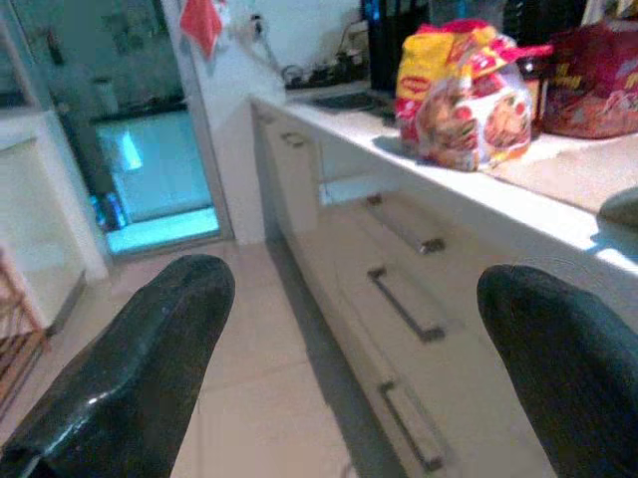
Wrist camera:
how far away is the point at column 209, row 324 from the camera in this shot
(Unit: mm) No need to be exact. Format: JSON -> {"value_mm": 87}
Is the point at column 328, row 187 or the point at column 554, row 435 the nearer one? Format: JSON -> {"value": "point at column 554, row 435"}
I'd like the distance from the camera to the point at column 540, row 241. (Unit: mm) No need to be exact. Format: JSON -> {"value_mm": 292}
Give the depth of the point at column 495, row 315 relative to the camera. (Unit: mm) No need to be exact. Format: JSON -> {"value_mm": 94}
